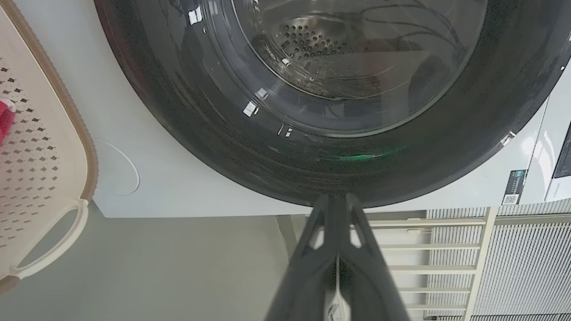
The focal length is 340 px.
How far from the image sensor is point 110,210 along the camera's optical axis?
56.1cm

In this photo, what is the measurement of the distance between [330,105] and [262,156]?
10.3cm

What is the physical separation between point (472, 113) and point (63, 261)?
585 mm

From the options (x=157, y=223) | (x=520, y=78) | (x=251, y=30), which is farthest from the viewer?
(x=157, y=223)

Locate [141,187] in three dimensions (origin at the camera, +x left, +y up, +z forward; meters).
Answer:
(0.203, -0.039, 0.520)

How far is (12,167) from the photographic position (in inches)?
16.62

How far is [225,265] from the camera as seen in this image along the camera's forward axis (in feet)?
3.468

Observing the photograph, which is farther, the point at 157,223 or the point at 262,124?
the point at 157,223

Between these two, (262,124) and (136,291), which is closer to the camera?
(262,124)

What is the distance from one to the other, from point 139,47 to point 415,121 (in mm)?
295

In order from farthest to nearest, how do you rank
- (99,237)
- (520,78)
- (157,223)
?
(157,223), (99,237), (520,78)

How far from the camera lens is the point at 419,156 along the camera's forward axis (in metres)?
0.375

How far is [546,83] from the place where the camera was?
0.961 feet

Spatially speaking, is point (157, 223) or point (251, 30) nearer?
point (251, 30)

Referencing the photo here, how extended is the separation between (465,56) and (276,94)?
8.52 inches

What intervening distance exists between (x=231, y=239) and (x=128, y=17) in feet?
2.852

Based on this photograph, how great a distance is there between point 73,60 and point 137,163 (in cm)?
14.8

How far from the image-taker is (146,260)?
725 millimetres

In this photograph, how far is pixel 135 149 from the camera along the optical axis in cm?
47.9

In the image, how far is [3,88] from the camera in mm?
387

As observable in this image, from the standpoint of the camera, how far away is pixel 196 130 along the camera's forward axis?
0.394 meters

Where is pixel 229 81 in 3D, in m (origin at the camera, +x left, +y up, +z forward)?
(0.061, 0.088, 0.389)

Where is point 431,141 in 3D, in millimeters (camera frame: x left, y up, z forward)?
(-165, 21, 366)
